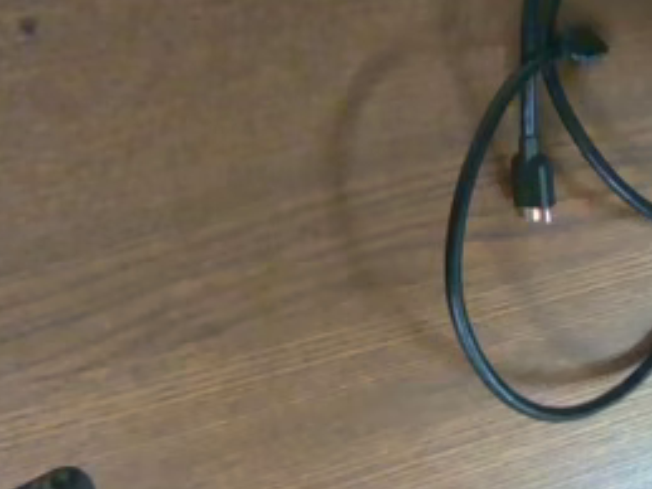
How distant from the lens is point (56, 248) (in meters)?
0.291

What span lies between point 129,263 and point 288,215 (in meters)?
0.054

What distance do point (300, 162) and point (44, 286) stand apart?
92 mm

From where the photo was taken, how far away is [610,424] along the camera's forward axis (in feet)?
1.018

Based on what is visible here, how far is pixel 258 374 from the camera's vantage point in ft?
0.974

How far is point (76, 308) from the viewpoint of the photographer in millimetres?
291

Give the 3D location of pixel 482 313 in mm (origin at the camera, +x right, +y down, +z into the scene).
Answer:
(59, 26, 305)

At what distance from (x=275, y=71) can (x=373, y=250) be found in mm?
72

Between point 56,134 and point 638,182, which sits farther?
point 638,182

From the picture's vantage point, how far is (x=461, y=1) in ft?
1.002

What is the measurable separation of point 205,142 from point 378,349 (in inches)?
3.71

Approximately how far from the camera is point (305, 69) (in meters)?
0.299

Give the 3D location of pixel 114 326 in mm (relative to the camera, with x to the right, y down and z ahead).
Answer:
(-67, 27, 292)

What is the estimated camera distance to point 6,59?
29.0cm

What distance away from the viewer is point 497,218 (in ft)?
1.004

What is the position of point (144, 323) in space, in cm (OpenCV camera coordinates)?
(-5.8, 2.6, 29.3)

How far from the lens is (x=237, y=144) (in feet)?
0.974

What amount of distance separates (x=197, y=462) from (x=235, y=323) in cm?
4.8

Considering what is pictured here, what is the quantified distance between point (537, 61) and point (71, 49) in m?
0.162
